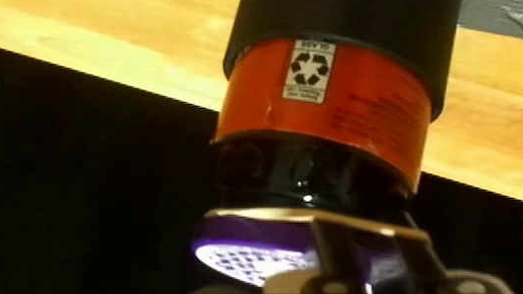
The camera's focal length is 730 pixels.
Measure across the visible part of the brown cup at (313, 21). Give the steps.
Real span ≈ 7.4 cm
Endpoints: (237, 13), (453, 37)
Span in pixels = √((453 - 237)² + (37 - 13)²) = 217 px
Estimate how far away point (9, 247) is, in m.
0.662
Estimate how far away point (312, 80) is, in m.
0.223
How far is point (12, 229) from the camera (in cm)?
66.6
